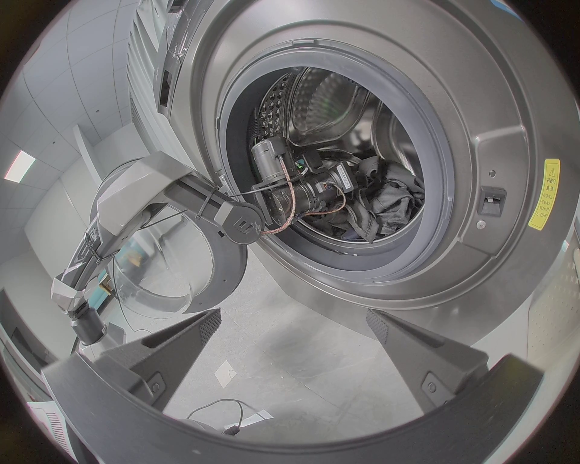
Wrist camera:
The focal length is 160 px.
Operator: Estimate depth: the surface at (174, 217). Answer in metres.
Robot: around 0.284 metres
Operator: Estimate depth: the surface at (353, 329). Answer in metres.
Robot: around 0.419 metres
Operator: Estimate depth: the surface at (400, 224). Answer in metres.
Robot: around 0.241 metres
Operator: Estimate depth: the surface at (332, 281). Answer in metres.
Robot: around 0.298 metres
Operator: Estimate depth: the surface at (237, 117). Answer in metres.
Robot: around 0.178 metres
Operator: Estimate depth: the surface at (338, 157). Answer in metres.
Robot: around 0.410 metres
